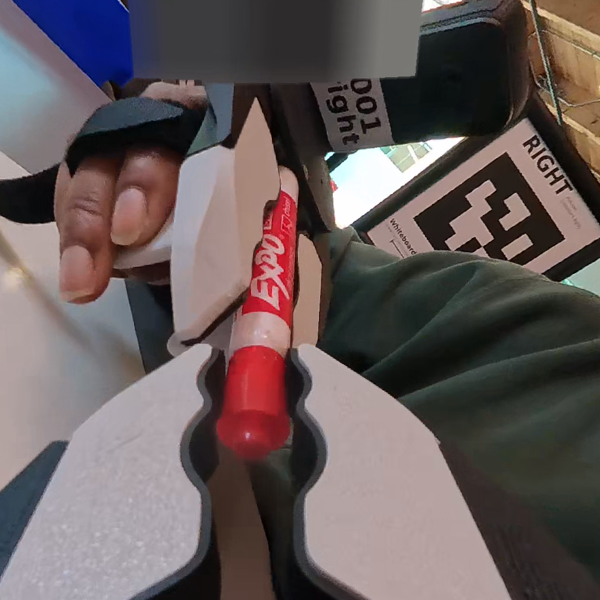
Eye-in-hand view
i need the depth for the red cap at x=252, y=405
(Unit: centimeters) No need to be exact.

12 cm

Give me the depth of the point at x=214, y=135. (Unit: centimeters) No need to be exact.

16 cm

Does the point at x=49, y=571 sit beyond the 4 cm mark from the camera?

yes

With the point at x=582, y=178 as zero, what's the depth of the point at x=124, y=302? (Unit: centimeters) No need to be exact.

-47 cm

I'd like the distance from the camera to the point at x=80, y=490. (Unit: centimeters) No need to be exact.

8 cm

